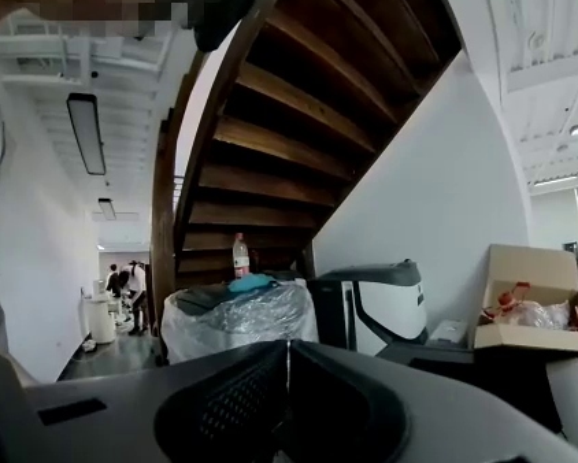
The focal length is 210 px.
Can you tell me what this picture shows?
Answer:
It shows a white-walled indoor space seen from a low angle, with the underside of a dark wooden staircase overhead, a bin lined with clear plastic, a black and white machine, an open cardboard box and people in the background.
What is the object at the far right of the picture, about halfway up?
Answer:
It is an open cardboard box with some clear plastic and something red inside.
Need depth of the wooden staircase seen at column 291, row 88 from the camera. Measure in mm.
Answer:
947 mm.
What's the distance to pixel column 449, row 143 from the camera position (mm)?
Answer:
1149 mm.
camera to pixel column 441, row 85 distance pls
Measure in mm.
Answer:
1121 mm.
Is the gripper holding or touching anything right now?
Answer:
Nothing that can be seen
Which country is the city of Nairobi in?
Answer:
Kenya
